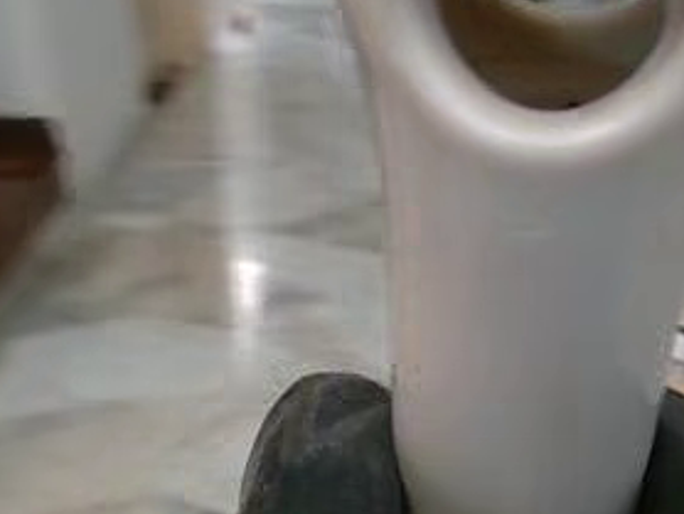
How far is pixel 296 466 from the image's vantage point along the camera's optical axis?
0.246 feet

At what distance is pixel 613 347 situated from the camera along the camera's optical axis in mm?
66

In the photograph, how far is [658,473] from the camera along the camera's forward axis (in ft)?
0.256

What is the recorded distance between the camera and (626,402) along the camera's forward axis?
0.069 m

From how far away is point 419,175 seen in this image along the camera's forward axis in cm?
6.4

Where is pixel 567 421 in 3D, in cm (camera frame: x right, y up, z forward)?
(1.6, -1.1, 6.8)

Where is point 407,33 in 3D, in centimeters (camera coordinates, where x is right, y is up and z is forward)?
(0.4, 1.3, 6.1)

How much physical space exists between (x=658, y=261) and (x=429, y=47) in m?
0.020

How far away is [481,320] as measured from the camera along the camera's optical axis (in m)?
0.066

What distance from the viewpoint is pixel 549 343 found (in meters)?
0.065

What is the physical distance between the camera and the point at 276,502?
0.233ft

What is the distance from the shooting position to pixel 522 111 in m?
0.061

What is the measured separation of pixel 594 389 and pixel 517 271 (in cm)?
1.1

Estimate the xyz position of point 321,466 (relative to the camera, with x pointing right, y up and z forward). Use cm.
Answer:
(-0.1, -1.6, 7.5)
